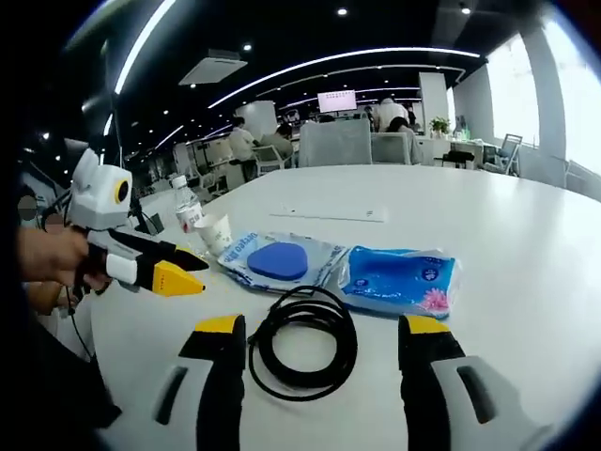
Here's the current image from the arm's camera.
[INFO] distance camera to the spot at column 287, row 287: 26.8 cm.
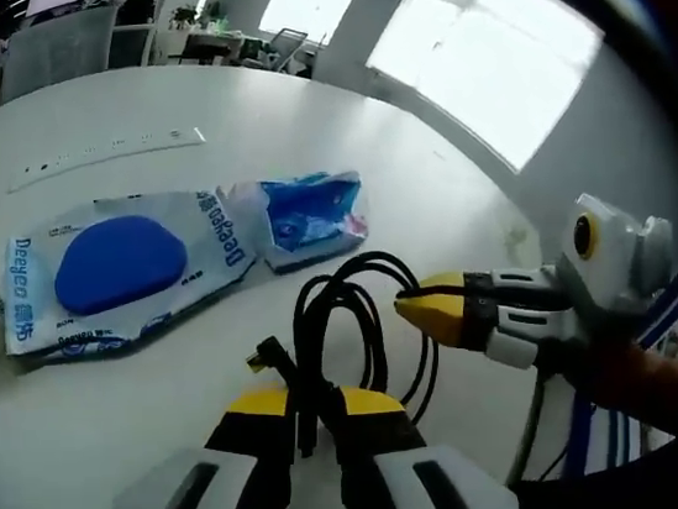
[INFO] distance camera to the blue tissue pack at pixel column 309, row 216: 24.5 cm.
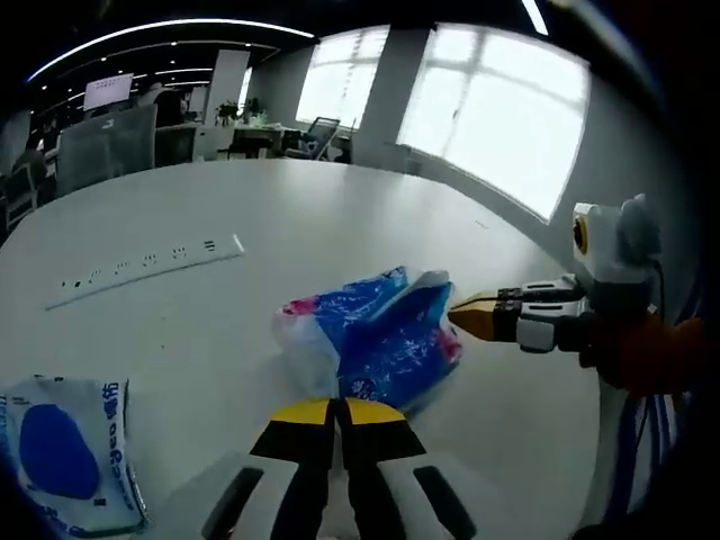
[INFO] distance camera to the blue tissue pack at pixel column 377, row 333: 13.6 cm.
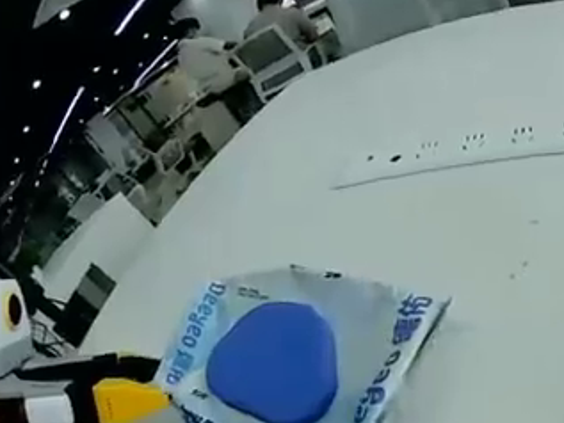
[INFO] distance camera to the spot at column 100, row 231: 184.8 cm.
